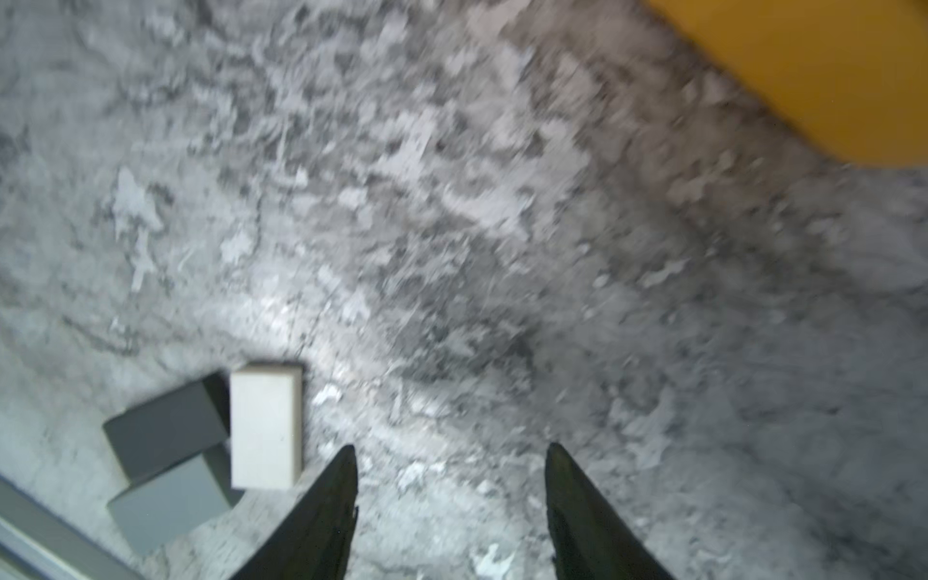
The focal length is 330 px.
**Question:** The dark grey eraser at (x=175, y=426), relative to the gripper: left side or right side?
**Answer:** left

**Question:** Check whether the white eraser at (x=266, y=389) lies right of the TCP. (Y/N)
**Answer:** N

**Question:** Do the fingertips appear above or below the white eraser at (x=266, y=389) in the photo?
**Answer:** below

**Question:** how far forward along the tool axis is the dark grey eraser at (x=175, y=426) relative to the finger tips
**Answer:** around 2.9 cm

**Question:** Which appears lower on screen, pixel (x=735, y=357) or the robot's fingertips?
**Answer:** the robot's fingertips

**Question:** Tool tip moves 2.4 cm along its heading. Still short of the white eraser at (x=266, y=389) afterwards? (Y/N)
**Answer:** Y

